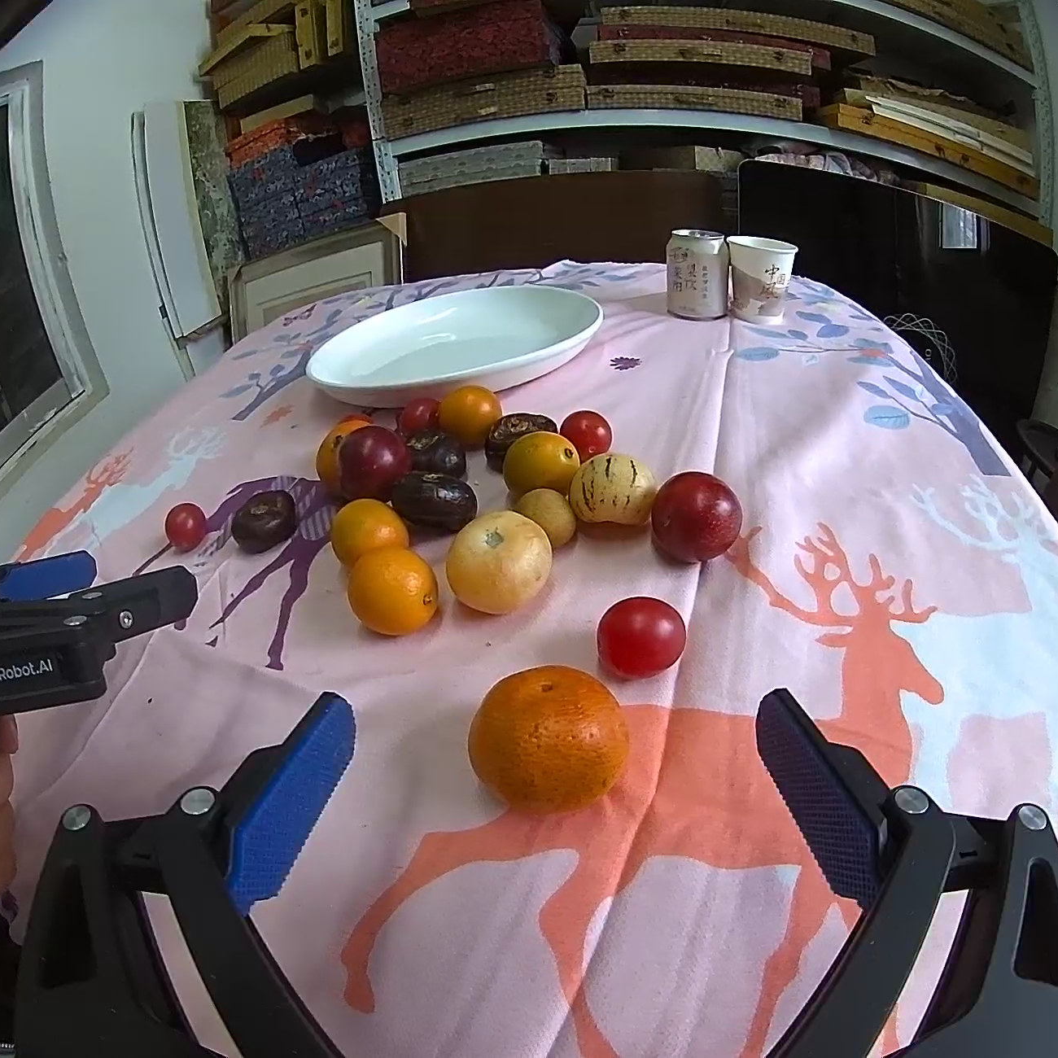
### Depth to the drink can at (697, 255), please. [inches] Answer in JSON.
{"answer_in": 16.1}

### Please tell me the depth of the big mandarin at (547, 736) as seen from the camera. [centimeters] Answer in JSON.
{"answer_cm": 12.3}

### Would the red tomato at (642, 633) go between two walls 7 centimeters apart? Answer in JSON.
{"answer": true}

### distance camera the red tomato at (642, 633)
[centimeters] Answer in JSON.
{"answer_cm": 16.7}

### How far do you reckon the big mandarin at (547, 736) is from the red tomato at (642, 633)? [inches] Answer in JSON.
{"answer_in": 2.3}

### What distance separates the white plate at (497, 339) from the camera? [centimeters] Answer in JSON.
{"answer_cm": 43.4}

